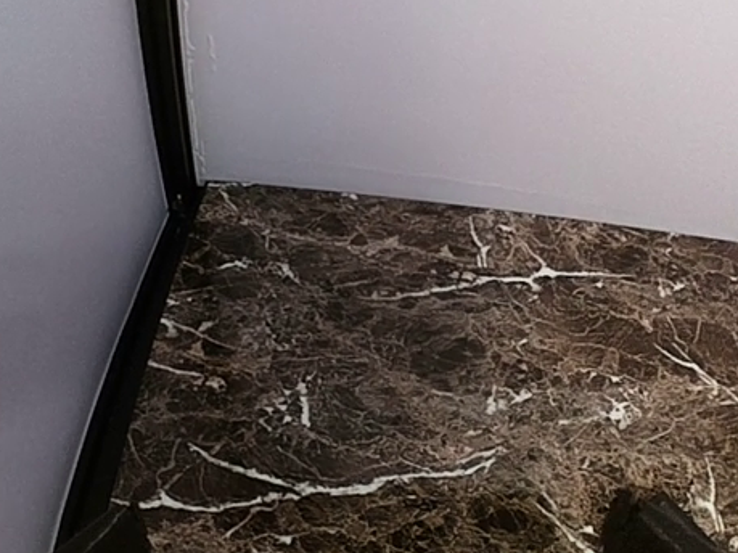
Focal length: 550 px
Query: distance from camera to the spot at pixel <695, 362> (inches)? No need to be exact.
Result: 19
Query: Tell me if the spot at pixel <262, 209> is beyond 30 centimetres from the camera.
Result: Yes.
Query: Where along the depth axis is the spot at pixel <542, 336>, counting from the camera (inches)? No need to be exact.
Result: 19
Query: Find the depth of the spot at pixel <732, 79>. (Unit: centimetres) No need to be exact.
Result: 46
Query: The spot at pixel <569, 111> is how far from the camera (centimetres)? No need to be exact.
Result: 51
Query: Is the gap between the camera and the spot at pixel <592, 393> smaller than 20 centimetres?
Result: No.
